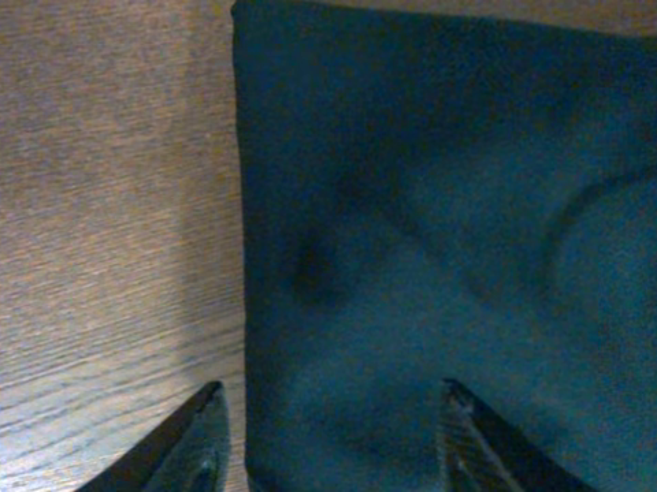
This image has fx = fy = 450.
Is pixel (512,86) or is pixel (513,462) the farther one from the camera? Pixel (512,86).
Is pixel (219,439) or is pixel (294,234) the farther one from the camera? Pixel (294,234).
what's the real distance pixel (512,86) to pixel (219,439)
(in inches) 6.0in.
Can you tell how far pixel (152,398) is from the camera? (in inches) 6.7in.
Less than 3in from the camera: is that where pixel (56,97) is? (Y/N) N.
